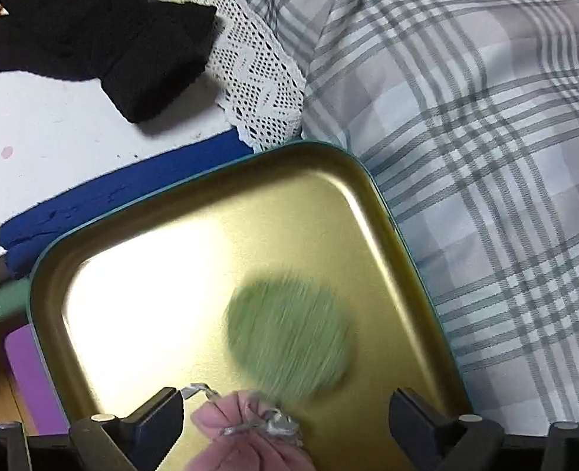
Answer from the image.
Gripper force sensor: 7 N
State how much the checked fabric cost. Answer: I can't tell the fabric's price from a photo.
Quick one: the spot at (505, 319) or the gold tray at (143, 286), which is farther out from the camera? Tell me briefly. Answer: The gold tray at (143, 286), I'd say.
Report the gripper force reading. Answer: 7 N
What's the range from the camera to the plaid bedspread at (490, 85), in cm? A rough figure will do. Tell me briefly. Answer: 22 cm, roughly.
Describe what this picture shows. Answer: A gold tray holding a tied pink cloth item and a blurry green patch sits beside grey and white checked fabric, with white lace and black cloth nearby and dark gripper fingers at the bottom edge.
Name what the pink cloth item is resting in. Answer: A gold tray
